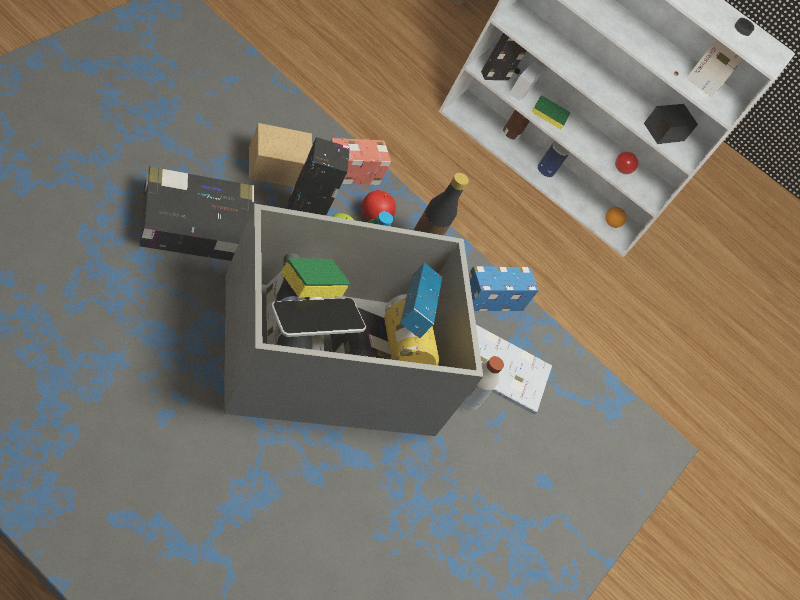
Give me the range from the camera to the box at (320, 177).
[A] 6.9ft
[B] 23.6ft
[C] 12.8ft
[A] 6.9ft
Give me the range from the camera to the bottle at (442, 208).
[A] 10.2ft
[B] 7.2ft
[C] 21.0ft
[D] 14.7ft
[B] 7.2ft
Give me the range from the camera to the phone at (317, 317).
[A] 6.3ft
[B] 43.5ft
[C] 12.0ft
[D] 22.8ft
[A] 6.3ft
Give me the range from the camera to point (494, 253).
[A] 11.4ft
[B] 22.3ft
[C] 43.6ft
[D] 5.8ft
[A] 11.4ft
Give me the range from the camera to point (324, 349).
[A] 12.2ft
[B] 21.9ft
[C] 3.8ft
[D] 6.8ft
[D] 6.8ft
